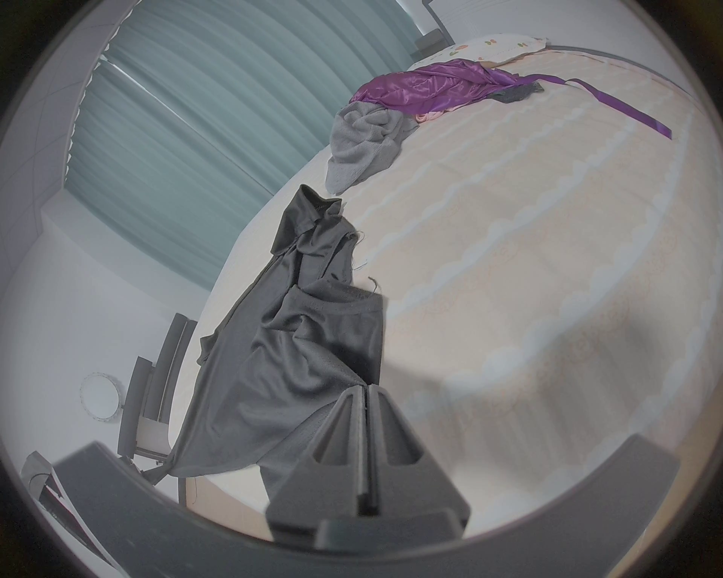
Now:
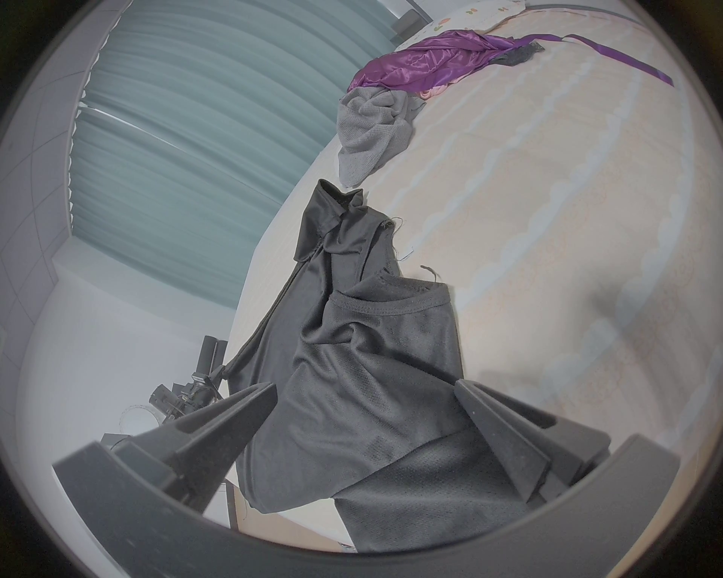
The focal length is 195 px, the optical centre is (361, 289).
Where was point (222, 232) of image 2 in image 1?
[210, 211]
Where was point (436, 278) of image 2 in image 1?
[376, 289]
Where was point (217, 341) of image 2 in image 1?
[187, 320]
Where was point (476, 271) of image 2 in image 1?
[409, 288]
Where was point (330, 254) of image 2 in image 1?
[301, 254]
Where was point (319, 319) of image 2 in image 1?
[278, 308]
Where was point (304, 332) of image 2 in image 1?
[264, 319]
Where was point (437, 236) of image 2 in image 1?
[387, 253]
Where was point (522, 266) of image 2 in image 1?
[446, 289]
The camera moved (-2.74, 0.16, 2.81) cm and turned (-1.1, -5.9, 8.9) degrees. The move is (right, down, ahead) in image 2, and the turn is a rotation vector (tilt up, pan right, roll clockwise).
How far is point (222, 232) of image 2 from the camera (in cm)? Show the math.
Same point in image 1: (210, 211)
Lens distortion: too large to triangulate
Estimated depth ≈ 155.4 cm
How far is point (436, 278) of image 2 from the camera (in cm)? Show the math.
Same point in image 1: (376, 289)
Lens distortion: small
With the camera's turn undone = (376, 289) rotated by (1.1, 5.9, -8.9) degrees = (396, 281)
Disparity in x = 396 − 436 = -40 px
Pixels from centre = 396 − 361 = 35 px
Depth = (focal length × move right − pixels from centre × move ahead) / disparity = (195 × (-2.74) − 35 × 2.81) / (-40) = (-534.3 − 98.35) / (-40) = -632.65 / (-40) = 15.8 cm
